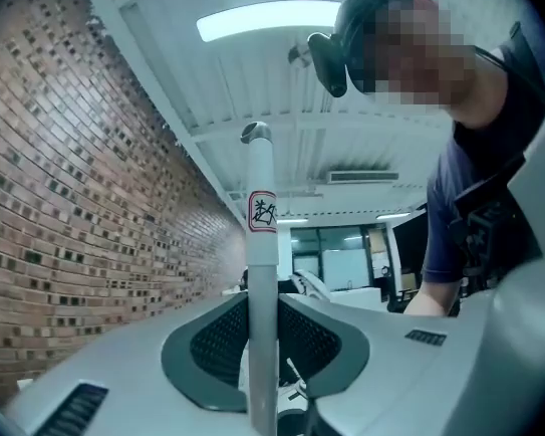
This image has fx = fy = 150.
> From this vantage point, how far off is pixel (176, 274)?
1.32m
> From this vantage point, how far off is pixel (364, 116)?
1.62m
> From this vantage point, how far off is pixel (378, 306)?
3.50m
> From this vantage point, how far off is pixel (140, 298)?
0.83m
> From this vantage point, how far off is pixel (283, 141)?
2.07m
> From this vantage point, how far off is pixel (194, 125)?
1.66m
> Quick one: depth of pixel (196, 292)?
1.67m
